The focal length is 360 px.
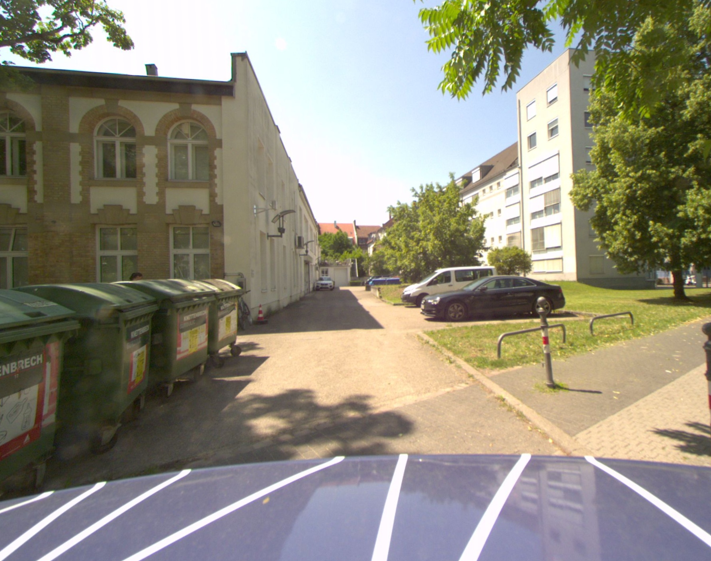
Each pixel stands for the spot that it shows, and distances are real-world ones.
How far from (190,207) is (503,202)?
34498 millimetres

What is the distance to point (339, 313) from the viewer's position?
54.6ft

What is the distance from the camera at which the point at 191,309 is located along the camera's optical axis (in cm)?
531

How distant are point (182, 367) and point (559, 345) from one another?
21.4ft

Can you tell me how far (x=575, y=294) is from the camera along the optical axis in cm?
2091

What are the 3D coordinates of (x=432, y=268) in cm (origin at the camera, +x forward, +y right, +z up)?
(2585, 578, 82)

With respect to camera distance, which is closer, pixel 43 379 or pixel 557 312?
pixel 43 379

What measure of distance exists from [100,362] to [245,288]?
8.97 meters

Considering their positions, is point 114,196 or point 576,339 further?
point 114,196

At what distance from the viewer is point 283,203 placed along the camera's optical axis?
2073 centimetres

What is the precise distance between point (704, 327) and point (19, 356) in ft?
40.9

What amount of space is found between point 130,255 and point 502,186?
3630 centimetres

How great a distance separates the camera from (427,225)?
85.8ft

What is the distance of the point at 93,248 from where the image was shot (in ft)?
41.0

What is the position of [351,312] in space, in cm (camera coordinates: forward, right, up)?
(1693, -4, -146)

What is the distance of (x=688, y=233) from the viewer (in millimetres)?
11739

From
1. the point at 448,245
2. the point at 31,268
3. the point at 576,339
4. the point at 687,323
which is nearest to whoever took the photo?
the point at 576,339

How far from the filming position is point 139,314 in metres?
4.33

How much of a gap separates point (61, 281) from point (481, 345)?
1232 cm

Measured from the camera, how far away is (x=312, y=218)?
136 feet

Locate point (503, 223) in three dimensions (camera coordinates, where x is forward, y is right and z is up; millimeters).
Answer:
(38413, 16747, 6336)

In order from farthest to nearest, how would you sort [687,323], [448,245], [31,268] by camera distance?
1. [448,245]
2. [31,268]
3. [687,323]

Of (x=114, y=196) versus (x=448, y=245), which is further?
(x=448, y=245)
